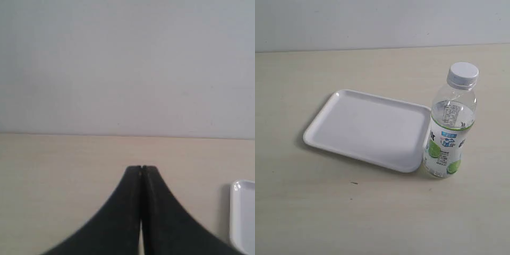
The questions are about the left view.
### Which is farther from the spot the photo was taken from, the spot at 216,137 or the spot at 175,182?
spot at 216,137

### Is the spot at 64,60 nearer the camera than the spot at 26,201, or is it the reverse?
spot at 26,201

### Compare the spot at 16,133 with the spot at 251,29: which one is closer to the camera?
spot at 251,29

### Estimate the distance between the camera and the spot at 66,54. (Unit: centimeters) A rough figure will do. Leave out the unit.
59

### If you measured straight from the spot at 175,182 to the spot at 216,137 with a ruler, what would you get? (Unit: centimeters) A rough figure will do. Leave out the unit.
23

